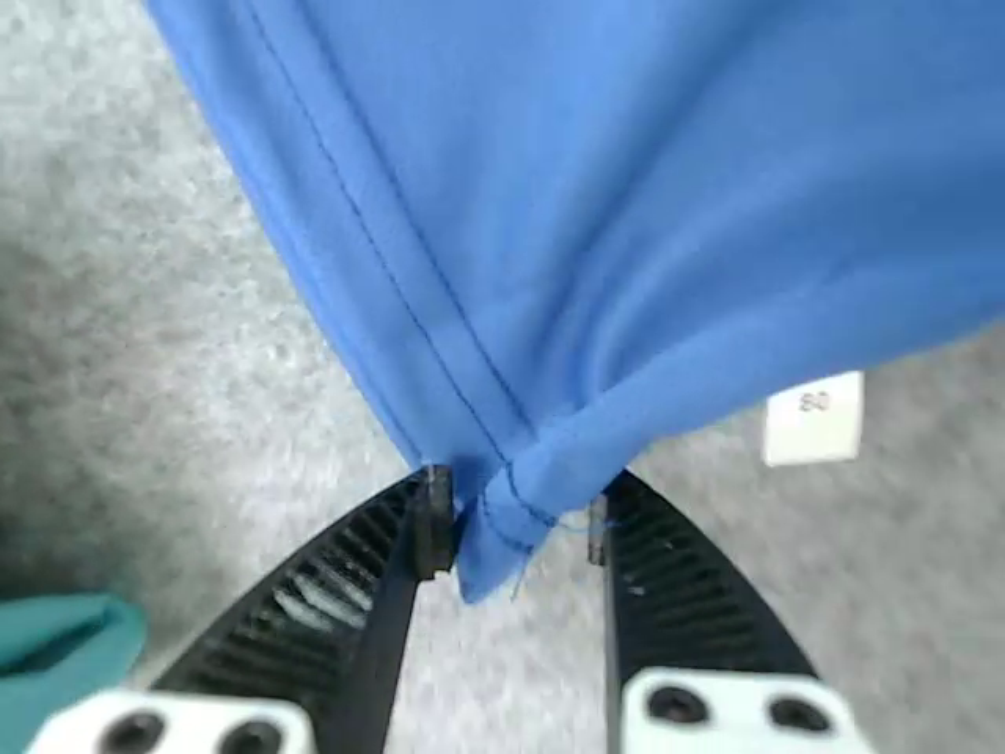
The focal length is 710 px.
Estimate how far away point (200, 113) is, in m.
0.116
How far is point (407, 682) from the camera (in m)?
0.155
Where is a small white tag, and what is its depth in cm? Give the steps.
Pixel: (815, 415)
Endpoints: (765, 418), (862, 418)
Size in pixels = 862 − 765 = 97 px
True size ≈ 1.8 cm
Depth = focal length × true size / size in pixels = 710 × 1.8 / 97 = 13.2 cm
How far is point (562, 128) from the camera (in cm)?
11.1
